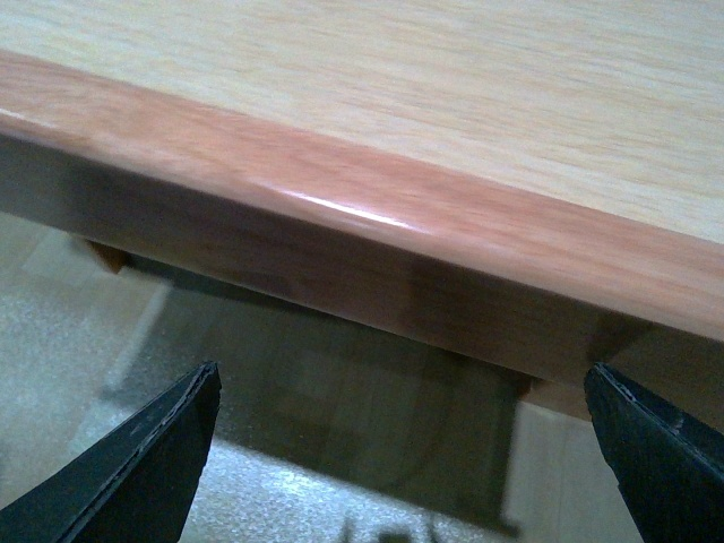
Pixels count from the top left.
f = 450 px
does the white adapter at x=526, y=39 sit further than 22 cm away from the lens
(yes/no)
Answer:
I don't see the white adapter anywhere in the frame.
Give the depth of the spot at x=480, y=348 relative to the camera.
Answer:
11.2 cm
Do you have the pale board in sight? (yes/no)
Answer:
yes
